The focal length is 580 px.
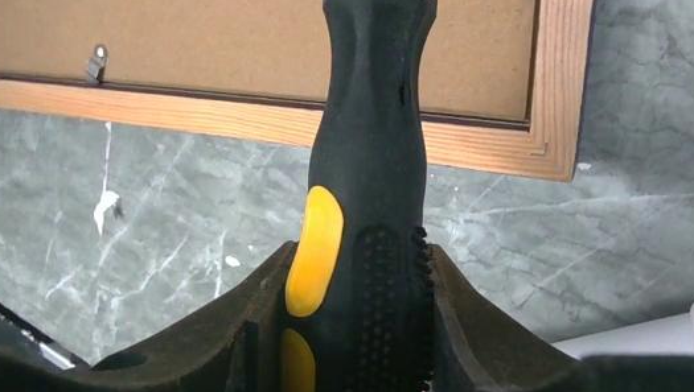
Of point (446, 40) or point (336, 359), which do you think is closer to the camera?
point (336, 359)

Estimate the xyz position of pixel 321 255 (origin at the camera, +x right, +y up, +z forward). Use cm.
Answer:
(-0.4, -1.1, 10.8)

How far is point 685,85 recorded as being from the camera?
0.172 metres

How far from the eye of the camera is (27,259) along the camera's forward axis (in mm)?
368

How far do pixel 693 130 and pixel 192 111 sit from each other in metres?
0.188

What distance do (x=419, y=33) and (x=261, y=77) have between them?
0.428ft

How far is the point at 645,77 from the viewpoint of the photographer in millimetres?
176

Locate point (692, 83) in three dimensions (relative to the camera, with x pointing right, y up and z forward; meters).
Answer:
(0.108, 0.035, 0.171)

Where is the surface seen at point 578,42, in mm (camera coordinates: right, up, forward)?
(69, 45, 164)

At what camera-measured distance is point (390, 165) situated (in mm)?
106

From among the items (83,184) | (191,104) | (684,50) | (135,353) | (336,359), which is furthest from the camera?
(83,184)

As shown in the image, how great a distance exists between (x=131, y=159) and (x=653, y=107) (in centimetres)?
23.8

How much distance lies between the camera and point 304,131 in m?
0.221

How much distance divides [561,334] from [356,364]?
0.474ft

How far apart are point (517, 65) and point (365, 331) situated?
118mm

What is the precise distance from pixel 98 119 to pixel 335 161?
197 mm

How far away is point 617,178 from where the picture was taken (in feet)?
0.627

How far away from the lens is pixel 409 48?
10.9 centimetres

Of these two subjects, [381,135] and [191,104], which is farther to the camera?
[191,104]

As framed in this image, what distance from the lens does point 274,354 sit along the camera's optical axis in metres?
0.109

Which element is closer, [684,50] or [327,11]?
[327,11]

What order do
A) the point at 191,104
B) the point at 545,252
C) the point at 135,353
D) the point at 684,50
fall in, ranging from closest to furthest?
the point at 135,353 → the point at 684,50 → the point at 545,252 → the point at 191,104

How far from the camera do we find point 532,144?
181 mm
